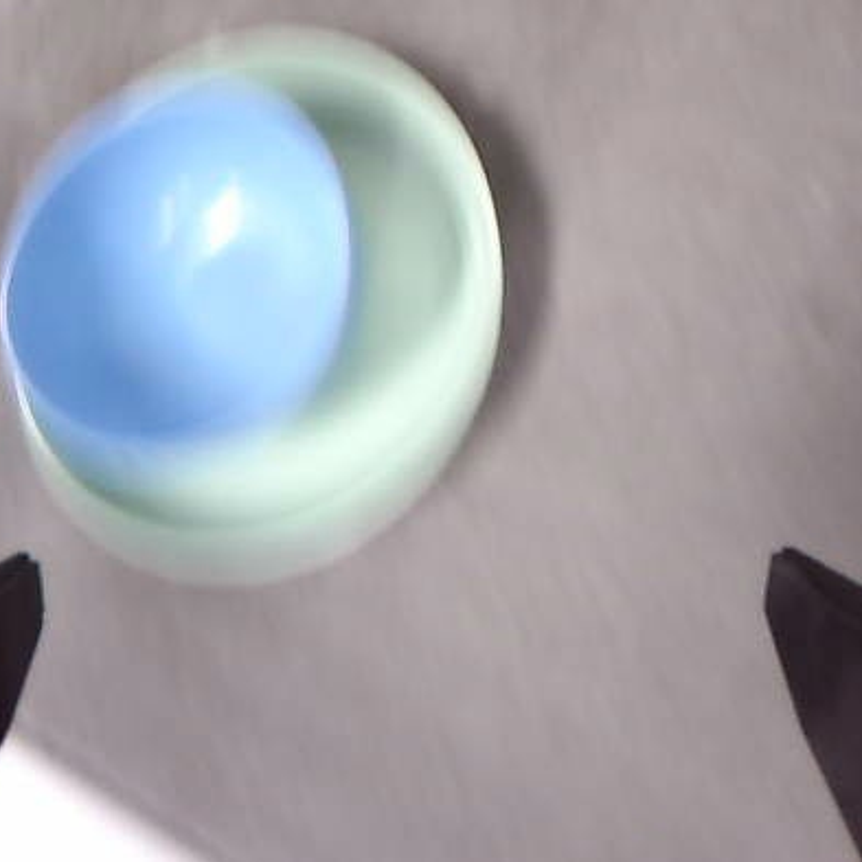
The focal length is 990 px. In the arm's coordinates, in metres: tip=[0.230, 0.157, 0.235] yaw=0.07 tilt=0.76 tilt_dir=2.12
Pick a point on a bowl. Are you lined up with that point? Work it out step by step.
Bowl: pixel (178, 273)
Where the gripper would land if lowered straight down: (669, 618)
Offset right in the picture ≈ -0.172 m
Offset up in the picture ≈ 0.127 m
Picture right, in the arm's axes = (cos(yaw), sin(yaw)) = (cos(0.07), sin(0.07)) = (0.998, 0.070)
Picture up, in the arm's axes = (-sin(yaw), cos(yaw)) = (-0.070, 0.998)
Move = offset right × picture right + offset up × picture up = -0.172 × (0.998, 0.070) + 0.127 × (-0.070, 0.998) = (-0.181, 0.115) m
New position = tip + move = (0.230, 0.157) + (-0.181, 0.115) = (0.049, 0.272) m
Distance to move = √((-0.181)² + 0.115²) = 0.214 m
Lined up (within 0.02 m)? 0.214 ≥ 0.02, so no
